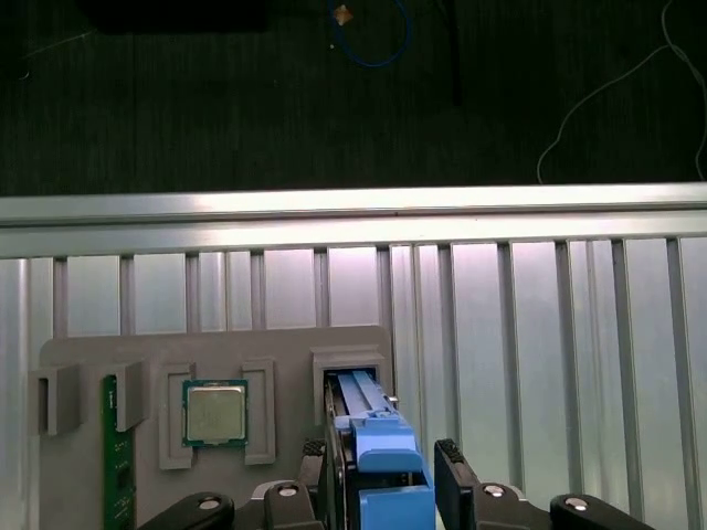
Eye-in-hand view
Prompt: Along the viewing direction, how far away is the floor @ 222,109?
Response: 107.9 cm

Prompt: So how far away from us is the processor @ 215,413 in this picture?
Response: 24.6 cm

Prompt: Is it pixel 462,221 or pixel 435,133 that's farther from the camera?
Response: pixel 435,133

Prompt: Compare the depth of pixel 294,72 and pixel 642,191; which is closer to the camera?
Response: pixel 642,191

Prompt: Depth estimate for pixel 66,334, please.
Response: 26.2 cm

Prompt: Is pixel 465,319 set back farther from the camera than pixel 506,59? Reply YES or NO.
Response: NO

